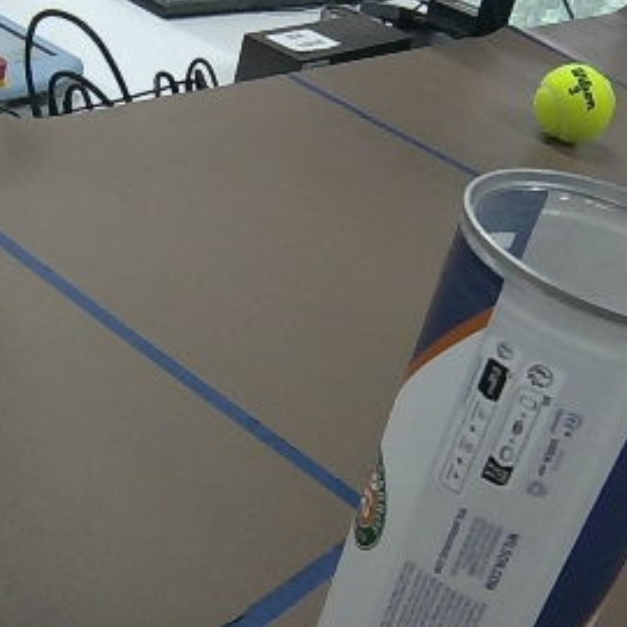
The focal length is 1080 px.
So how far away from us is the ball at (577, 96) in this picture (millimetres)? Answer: 930 mm.
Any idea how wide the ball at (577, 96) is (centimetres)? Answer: 6.7 cm.
